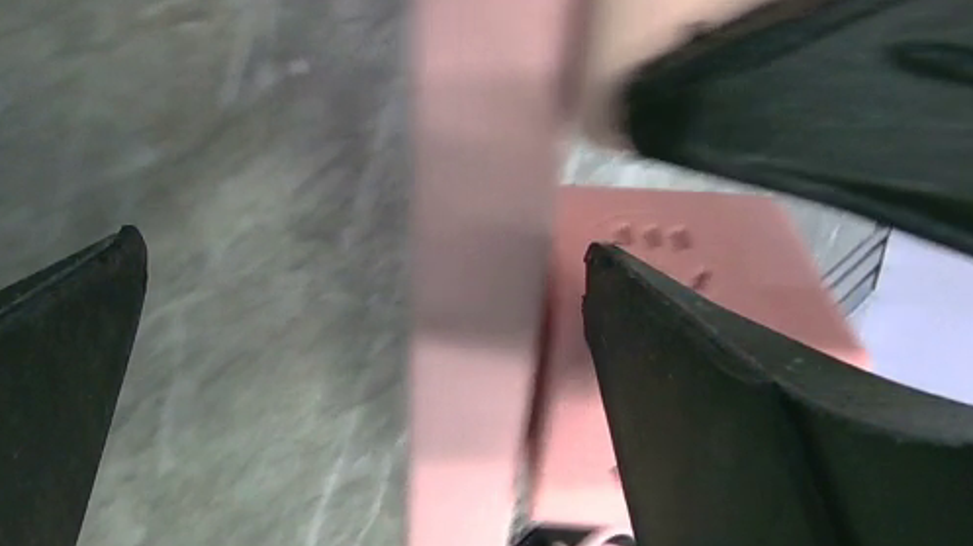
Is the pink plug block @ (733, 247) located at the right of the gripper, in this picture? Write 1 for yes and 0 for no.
1
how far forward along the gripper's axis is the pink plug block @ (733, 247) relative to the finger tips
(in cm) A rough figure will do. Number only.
1
